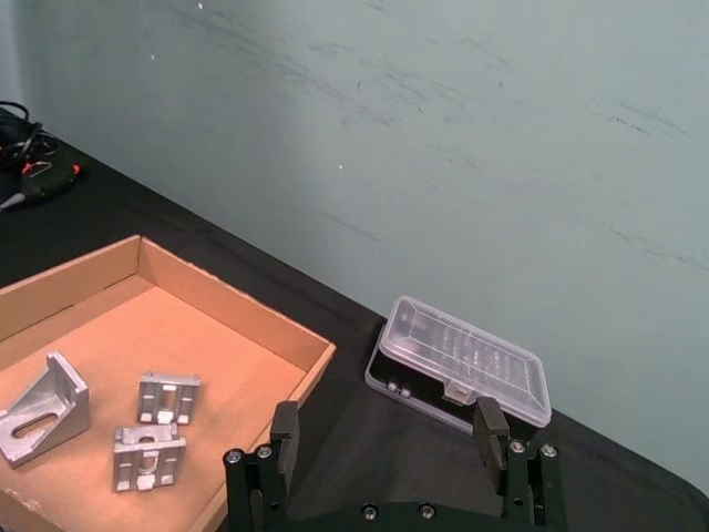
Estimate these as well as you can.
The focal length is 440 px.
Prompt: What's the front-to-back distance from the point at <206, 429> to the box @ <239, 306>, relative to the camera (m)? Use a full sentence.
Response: The extra depth of the box @ <239, 306> over the point at <206, 429> is 0.076 m.

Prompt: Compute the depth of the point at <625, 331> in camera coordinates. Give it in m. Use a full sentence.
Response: Judging by eye, the point at <625, 331> is 0.654 m from the camera.

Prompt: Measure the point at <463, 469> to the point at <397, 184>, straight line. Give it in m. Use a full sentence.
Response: A string stretched from the point at <463, 469> to the point at <397, 184> would measure 0.459 m.

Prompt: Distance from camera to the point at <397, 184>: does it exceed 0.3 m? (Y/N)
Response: Y.

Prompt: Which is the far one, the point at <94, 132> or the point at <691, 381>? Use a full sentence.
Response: Out of the point at <94, 132> and the point at <691, 381>, the one further from the camera is the point at <94, 132>.

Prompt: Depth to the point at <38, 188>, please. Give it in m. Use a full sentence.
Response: The camera sees the point at <38, 188> at a depth of 0.424 m.

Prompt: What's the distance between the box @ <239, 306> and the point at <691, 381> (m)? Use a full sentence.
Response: distance from the box @ <239, 306> to the point at <691, 381> is roughly 0.676 m

